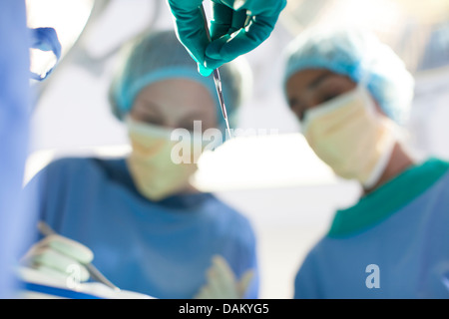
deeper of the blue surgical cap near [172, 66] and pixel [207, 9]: The blue surgical cap near [172, 66].
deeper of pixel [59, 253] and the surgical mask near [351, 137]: The surgical mask near [351, 137].
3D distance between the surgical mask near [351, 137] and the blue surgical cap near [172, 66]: 0.36 metres.
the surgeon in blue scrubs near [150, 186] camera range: 1.53 metres.
